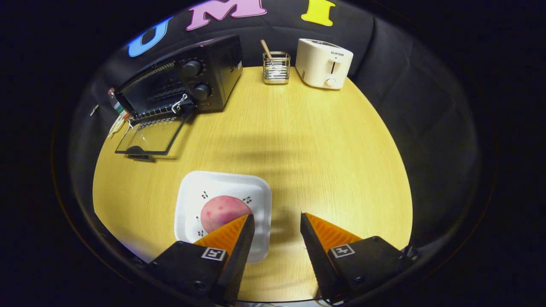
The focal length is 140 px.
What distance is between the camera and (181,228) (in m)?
0.161

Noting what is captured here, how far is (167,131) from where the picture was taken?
0.857 feet

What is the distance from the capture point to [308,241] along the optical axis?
102 millimetres

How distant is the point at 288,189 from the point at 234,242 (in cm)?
13.7

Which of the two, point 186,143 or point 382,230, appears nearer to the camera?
point 382,230

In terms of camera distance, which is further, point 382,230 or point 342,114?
point 342,114

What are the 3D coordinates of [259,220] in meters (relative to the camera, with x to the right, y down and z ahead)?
(-0.025, 0.102, 0.183)

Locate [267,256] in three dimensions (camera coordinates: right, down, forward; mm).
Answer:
(-13, 167, 161)

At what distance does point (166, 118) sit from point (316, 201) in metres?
0.397

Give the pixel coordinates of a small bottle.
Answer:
[115,102]

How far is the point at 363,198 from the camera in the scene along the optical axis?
0.201m

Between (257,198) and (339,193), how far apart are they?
0.132m

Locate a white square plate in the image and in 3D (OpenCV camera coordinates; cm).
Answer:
(194, 192), at (-13.7, 6.3, 19.9)

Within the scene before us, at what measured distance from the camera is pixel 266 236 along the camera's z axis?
0.549ft

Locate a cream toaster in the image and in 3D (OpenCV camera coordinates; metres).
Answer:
[324,63], at (0.120, -0.276, 0.254)

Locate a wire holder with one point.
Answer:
(276, 68)

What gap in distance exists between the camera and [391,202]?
0.192 metres

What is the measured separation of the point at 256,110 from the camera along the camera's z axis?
11.61 inches

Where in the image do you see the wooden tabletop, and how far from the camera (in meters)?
(324, 149), 0.249 meters

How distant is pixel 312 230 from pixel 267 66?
430 millimetres

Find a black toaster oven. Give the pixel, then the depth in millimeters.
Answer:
(204, 76), 189 millimeters

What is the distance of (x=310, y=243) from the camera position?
9.5 cm

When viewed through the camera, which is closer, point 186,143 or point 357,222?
point 357,222
